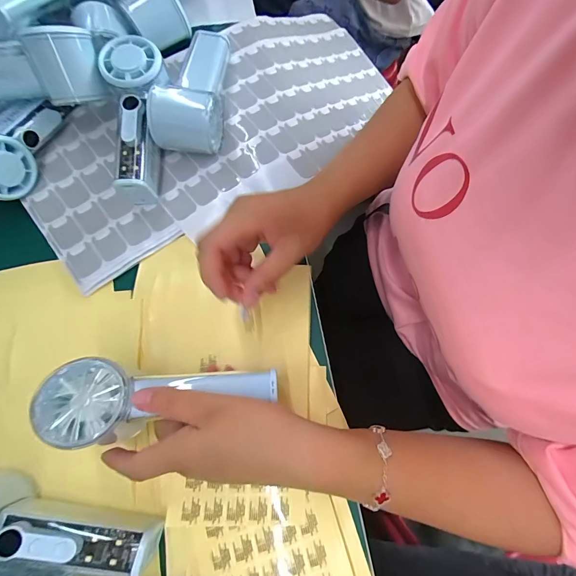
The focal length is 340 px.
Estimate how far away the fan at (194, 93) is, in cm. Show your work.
Opposite edges: (199, 30), (189, 153)
Physical span ≈ 12.8 cm
Apparent span = √((199 − 189)² + (153 − 30)²) = 123 px
Depth = focal length × physical span ÷ apparent span = 340 × 12.8 ÷ 123 = 35.4 cm
